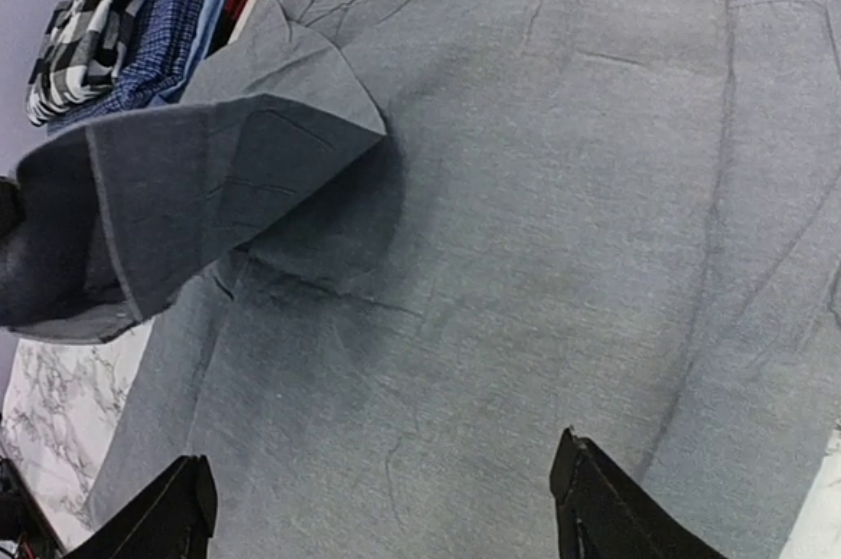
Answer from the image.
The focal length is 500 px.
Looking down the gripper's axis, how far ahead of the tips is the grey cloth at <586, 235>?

The forward offset of the grey cloth at <586, 235> from the gripper's fingertips along the approach axis is 0.131 meters.

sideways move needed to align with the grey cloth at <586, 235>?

The side-to-side move that centers the gripper on the grey cloth at <586, 235> is 0.101 meters right.

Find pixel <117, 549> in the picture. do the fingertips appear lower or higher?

The fingertips are higher in the picture.

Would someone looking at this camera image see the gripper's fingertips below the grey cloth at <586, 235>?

Yes.

